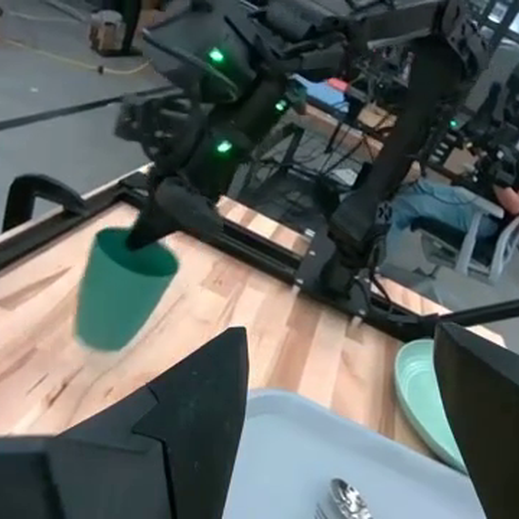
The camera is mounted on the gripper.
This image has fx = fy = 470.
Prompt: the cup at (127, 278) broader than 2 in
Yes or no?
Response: yes

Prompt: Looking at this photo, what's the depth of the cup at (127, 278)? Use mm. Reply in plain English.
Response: The cup at (127, 278) appears at a camera distance of 416 mm.

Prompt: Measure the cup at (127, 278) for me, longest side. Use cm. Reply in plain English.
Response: The longest visible dimension of the cup at (127, 278) is 10.4 cm.

